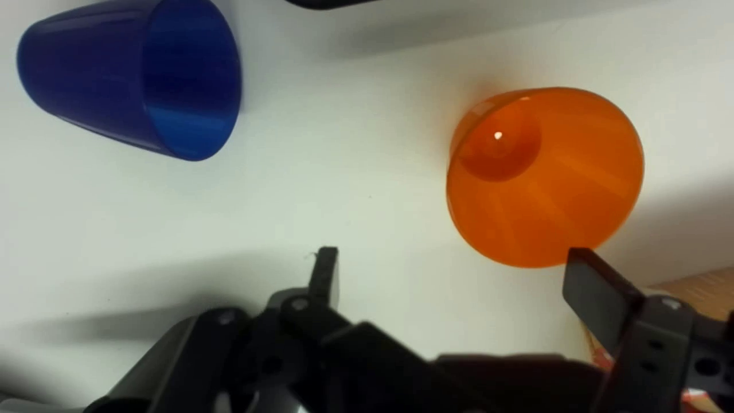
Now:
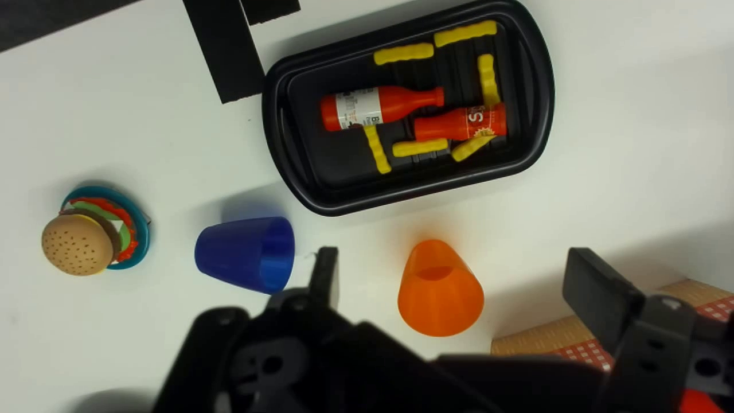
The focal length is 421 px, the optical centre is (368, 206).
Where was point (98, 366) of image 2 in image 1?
out of view
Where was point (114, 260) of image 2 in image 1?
out of view
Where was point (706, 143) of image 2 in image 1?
out of view
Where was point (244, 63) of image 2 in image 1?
out of view
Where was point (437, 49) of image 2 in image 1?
out of view
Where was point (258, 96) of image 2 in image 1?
out of view
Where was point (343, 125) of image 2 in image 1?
out of view
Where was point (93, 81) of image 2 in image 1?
out of view
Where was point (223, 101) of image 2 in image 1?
out of view
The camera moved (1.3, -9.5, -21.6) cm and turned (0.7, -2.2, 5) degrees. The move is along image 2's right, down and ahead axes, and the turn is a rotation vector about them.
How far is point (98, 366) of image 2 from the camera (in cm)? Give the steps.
Match in image 1: out of view, so can't triangulate
Estimated depth ≈ 54.1 cm
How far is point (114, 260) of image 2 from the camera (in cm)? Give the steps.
Match in image 1: out of view, so can't triangulate
Estimated depth ≈ 43.6 cm
